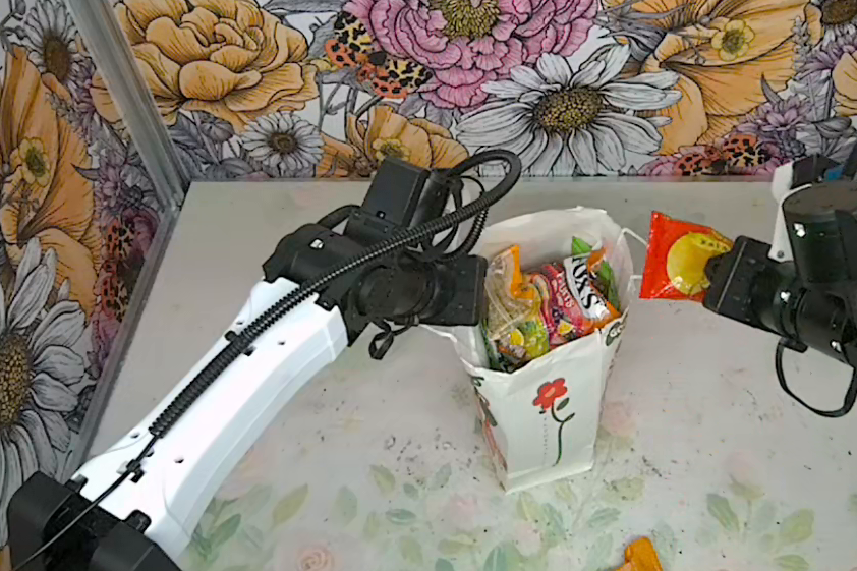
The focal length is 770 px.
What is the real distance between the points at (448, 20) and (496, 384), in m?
0.546
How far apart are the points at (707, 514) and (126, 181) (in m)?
0.915
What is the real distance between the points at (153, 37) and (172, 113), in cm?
13.2
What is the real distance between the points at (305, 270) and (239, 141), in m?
0.744
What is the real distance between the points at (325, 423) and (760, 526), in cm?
53.5
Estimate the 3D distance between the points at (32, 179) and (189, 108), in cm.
29.5
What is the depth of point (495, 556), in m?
0.861
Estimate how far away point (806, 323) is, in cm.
55.2
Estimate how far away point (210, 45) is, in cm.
106.8
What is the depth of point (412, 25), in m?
1.050
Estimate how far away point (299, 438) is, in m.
0.948
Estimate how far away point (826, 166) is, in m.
0.614
